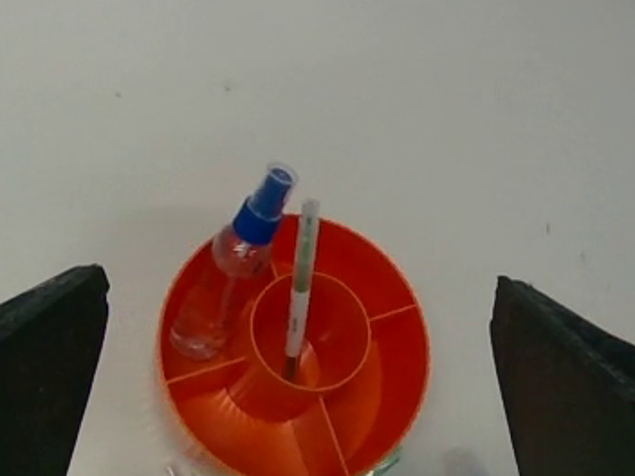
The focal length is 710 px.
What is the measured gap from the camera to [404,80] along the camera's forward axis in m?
0.592

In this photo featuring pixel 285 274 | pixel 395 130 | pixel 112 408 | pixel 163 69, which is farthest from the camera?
pixel 395 130

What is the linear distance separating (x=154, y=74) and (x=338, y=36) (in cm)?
16.0

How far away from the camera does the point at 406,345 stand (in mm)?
406

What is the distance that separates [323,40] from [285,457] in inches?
13.35

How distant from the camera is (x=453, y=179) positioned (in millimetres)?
564

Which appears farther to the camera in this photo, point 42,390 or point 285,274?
point 285,274

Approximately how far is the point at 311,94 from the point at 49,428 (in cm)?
46.4

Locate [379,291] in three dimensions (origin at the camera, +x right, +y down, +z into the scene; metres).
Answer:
(0.037, 0.031, 0.418)

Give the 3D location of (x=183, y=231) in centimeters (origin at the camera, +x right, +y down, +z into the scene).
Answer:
(-9.2, -0.5, 48.6)

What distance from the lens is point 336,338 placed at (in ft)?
1.268

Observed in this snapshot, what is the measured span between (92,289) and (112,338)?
0.316 metres

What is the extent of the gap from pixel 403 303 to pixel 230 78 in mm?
243

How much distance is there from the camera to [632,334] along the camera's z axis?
551 millimetres

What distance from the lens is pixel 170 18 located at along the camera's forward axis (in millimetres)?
554

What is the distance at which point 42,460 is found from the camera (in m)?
0.120

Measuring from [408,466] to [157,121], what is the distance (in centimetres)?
29.6

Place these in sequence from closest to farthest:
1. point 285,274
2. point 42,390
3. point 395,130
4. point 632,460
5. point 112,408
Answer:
point 632,460
point 42,390
point 285,274
point 112,408
point 395,130

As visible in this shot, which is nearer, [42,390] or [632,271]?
[42,390]

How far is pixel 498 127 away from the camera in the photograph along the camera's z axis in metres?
0.598

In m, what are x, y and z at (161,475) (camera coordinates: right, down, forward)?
(-0.092, 0.140, 0.423)

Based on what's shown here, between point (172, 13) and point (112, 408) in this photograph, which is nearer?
point (112, 408)

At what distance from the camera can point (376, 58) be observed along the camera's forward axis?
0.593 metres
